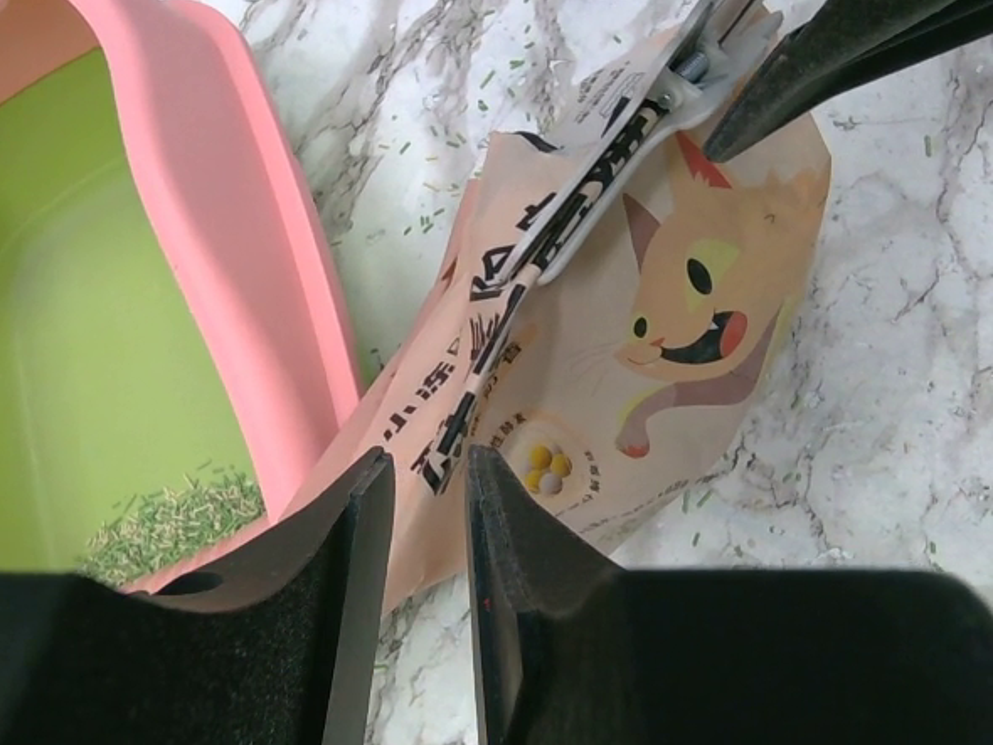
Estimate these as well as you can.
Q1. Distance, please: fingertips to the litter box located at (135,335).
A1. 33.1 centimeters

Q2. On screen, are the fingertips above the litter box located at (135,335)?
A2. no

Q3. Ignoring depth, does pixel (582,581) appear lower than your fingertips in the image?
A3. yes

